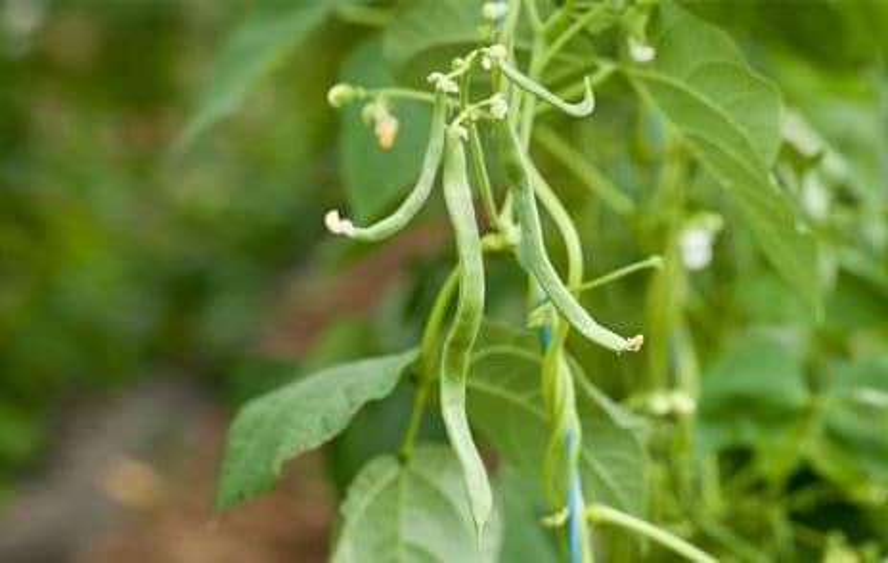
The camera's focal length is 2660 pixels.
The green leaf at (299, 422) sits 35 in from the camera.
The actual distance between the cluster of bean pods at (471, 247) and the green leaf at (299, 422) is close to 5 in.
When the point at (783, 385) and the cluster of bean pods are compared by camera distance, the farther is the point at (783, 385).
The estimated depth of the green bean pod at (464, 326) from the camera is 32 in.
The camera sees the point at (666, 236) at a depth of 46 in.
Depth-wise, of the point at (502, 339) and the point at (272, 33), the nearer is the point at (502, 339).
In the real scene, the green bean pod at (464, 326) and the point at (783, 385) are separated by 14 in, point to point.
